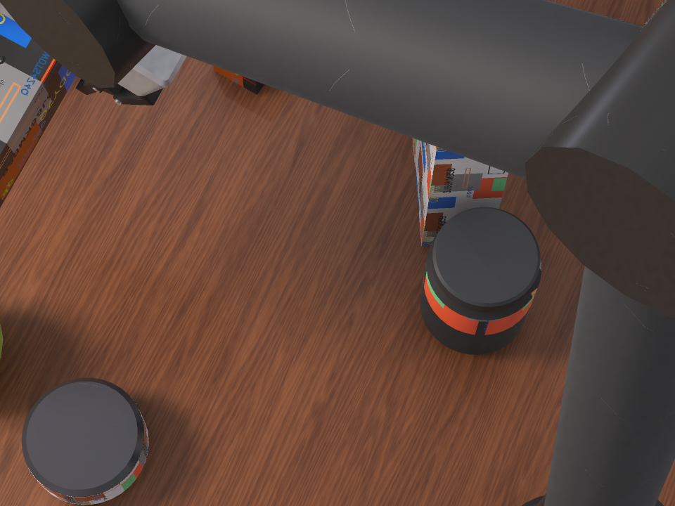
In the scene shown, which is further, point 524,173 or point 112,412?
point 112,412

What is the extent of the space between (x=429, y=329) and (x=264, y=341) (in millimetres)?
121

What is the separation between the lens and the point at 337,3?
1.593 feet

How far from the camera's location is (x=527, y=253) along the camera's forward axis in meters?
0.958

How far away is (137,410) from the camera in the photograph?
0.988m

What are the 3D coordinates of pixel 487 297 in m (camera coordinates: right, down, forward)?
(0.100, 0.030, 0.946)

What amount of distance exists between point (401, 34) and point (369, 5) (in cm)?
1.8

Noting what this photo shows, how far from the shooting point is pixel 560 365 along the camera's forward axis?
1035mm

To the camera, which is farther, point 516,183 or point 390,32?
point 516,183

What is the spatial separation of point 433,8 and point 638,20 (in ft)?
2.354

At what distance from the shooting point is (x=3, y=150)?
84.3 centimetres

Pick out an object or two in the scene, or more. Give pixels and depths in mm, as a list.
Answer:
- can [85,440]: 977 mm

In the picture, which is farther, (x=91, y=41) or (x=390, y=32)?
(x=91, y=41)

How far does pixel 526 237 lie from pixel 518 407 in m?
0.137

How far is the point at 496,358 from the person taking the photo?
3.403 ft

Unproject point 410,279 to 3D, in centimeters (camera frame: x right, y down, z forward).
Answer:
(5.5, 2.0, 106.0)

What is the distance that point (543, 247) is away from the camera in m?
1.070

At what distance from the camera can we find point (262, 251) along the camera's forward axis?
3.505 feet
